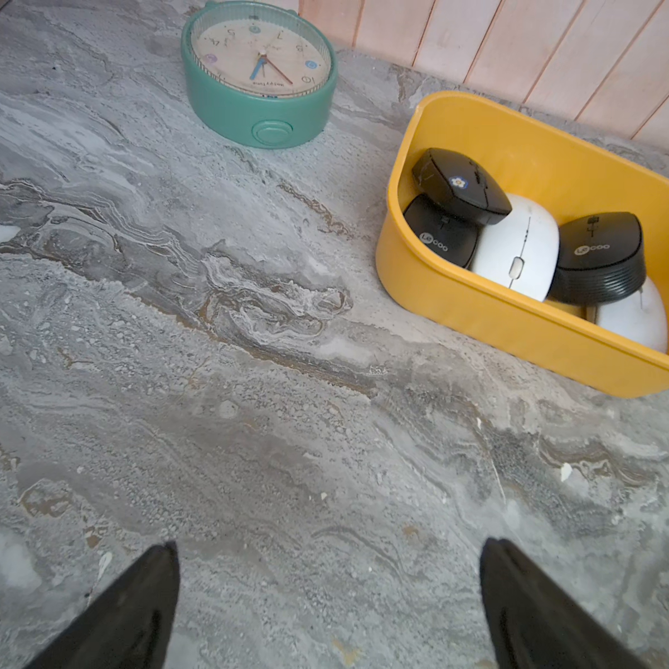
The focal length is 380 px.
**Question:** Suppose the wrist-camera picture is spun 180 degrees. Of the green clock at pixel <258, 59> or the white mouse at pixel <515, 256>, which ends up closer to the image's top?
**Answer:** the white mouse

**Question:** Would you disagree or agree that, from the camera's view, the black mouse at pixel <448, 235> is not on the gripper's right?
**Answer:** disagree

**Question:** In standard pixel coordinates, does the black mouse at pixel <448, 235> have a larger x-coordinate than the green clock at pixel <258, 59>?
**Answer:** yes

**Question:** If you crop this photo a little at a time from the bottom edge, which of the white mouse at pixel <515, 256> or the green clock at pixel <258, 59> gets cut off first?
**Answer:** the white mouse

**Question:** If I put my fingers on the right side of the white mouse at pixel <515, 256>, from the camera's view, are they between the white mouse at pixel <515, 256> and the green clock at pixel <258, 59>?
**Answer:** no

